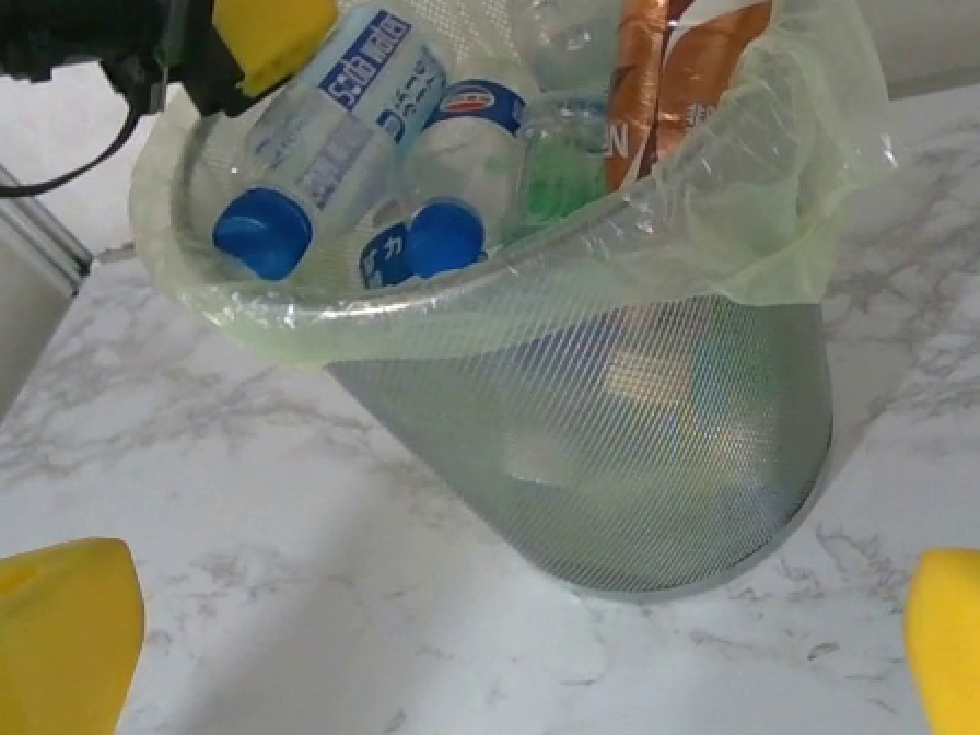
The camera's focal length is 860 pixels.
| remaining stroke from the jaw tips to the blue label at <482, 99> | 12.8 inches |
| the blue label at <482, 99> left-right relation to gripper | left |
